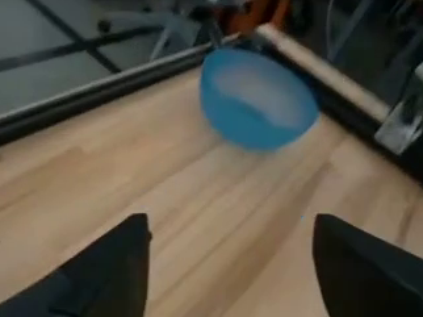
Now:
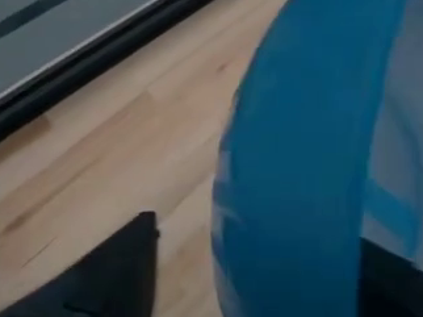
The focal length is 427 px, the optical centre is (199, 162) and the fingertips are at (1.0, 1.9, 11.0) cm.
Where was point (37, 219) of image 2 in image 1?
out of view
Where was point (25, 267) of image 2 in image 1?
out of view
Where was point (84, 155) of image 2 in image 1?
[30, 183]
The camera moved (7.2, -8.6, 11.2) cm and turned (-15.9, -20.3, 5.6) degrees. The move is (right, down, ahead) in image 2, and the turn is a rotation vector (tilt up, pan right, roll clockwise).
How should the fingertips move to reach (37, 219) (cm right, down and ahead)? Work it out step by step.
In image 1: out of view, so can't triangulate
Depth by eye ~ 29.7 cm
Right of the camera = (x - centre x) * depth / focal length = (37 - 199) * 29.7 / 427 = -11.3 cm
Down from the camera = (y - centre y) * depth / focal length = (219 - 162) * 29.7 / 427 = 4.0 cm
From the fingertips = (right, down, depth) - fingertips = (-11.3, 4.0, 29.7) - (1.0, 1.9, 11.0) = (-12.3, 2.1, 18.7) cm
Between the fingers? no
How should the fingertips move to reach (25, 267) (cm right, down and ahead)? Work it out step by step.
In image 1: out of view, so can't triangulate
Depth by eye ~ 28.1 cm
Right of the camera = (x - centre x) * depth / focal length = (25 - 199) * 28.1 / 427 = -11.5 cm
Down from the camera = (y - centre y) * depth / focal length = (267 - 162) * 28.1 / 427 = 6.9 cm
From the fingertips = (right, down, depth) - fingertips = (-11.5, 6.9, 28.1) - (1.0, 1.9, 11.0) = (-12.5, 5.0, 17.1) cm
Between the fingers? no
